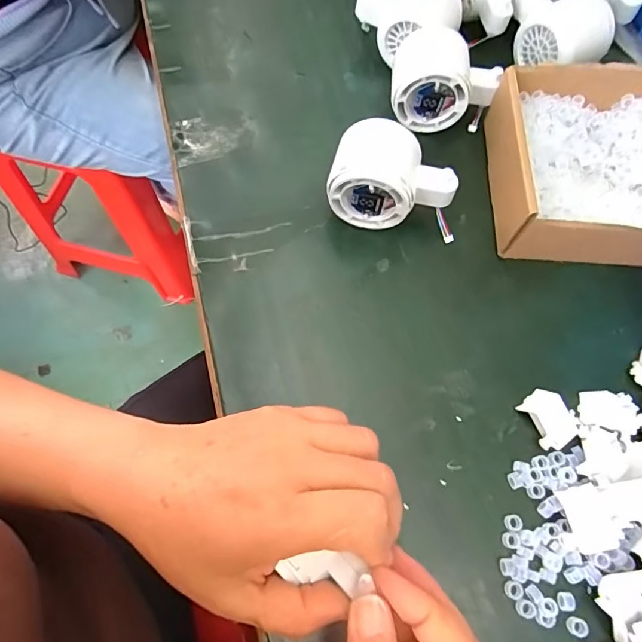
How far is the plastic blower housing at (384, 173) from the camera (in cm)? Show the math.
Endpoints: (327, 179), (458, 179)
Physical size ≈ 9.1 cm
Size in the image = 458 - 327 = 131 px
Focal length ≈ 460 px
Distance = focal length * physical size / size in the image = 460 * 9.1 / 131 = 32.0 cm
